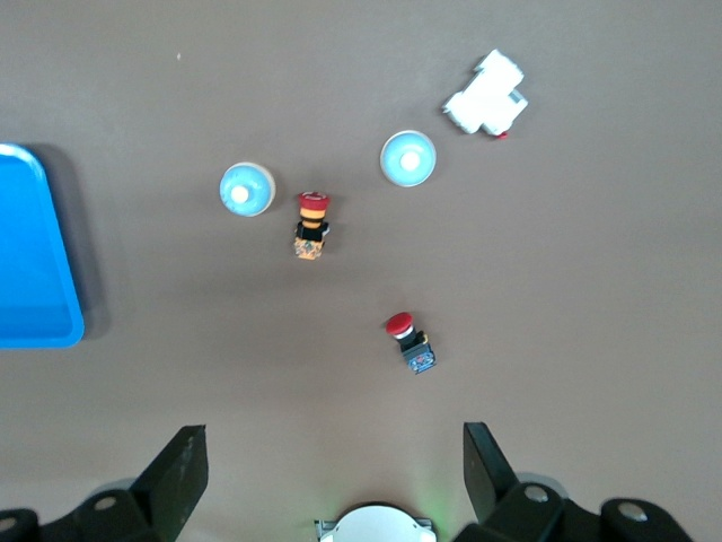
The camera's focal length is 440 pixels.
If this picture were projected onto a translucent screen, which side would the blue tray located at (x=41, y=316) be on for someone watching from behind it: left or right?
right
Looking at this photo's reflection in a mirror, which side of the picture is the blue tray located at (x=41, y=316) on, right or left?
right
